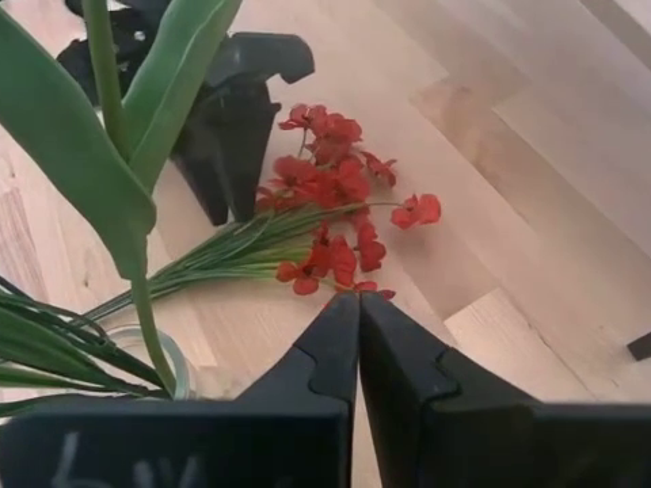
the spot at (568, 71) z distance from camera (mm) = 371
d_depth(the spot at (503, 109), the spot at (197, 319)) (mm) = 54
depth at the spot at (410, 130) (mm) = 361
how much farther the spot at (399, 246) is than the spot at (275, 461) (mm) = 282
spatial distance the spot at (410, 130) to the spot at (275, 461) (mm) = 352
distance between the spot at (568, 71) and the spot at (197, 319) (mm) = 360
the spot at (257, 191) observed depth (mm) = 312
